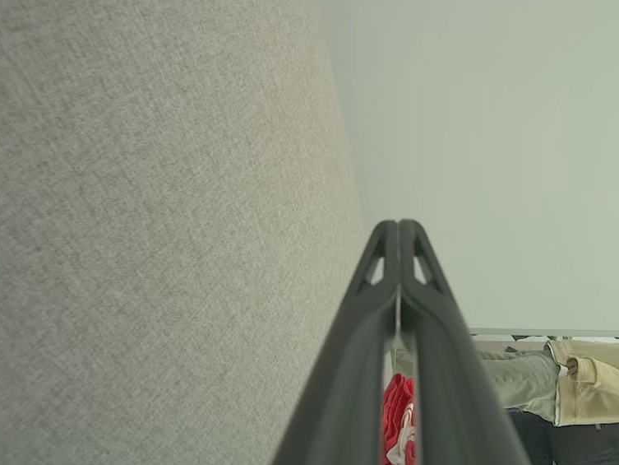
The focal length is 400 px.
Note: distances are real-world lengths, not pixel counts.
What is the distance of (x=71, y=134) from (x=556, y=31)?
67.6 cm

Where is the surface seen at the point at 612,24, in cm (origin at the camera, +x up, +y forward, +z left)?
(31.8, 51.7, -45.8)

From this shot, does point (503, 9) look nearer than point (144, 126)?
No

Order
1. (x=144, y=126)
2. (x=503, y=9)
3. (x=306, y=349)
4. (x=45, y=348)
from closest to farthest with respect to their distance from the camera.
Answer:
(x=45, y=348), (x=144, y=126), (x=306, y=349), (x=503, y=9)

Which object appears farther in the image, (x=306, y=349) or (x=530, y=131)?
(x=530, y=131)

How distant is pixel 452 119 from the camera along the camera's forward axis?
2.233 ft

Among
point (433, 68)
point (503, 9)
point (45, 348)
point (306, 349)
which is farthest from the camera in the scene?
point (433, 68)

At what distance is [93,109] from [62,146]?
0.016 meters

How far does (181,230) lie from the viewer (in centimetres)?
17.7

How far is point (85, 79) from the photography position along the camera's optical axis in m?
0.139

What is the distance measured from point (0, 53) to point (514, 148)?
726 mm

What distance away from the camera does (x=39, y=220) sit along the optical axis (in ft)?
0.433

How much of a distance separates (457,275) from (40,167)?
85.3 centimetres

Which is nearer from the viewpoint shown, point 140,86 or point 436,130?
point 140,86

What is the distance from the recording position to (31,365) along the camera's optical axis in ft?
0.444

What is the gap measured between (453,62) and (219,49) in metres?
0.554

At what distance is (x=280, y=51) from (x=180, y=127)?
4.10 inches

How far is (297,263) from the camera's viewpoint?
264mm

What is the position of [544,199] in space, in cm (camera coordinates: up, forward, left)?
(6.2, 71.1, -45.4)

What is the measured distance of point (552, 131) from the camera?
0.636 m

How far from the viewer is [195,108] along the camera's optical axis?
0.179 m

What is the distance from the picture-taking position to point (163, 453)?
181 mm

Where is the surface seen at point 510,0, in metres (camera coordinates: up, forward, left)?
(0.356, 0.548, -0.304)
